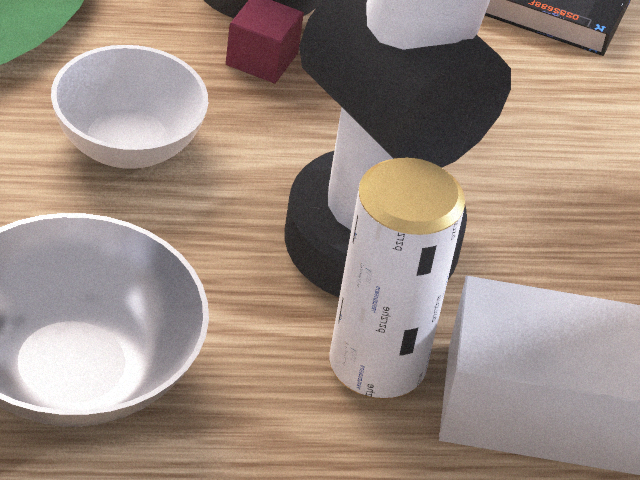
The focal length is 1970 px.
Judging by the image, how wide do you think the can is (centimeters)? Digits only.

5

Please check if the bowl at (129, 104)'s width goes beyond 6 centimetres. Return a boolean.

True

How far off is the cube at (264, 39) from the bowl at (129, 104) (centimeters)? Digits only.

9

